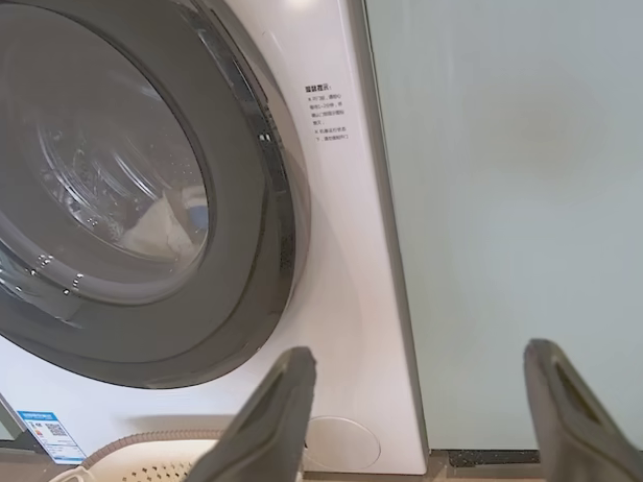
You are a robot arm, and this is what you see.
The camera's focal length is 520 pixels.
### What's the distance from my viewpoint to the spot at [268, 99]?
about 18.1 inches

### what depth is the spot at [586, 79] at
about 15.0 inches

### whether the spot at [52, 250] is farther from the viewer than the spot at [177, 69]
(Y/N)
Y

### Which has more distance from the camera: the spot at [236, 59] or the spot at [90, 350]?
the spot at [90, 350]

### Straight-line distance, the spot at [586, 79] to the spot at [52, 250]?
about 23.2 inches

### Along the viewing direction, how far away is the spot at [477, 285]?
about 19.3 inches

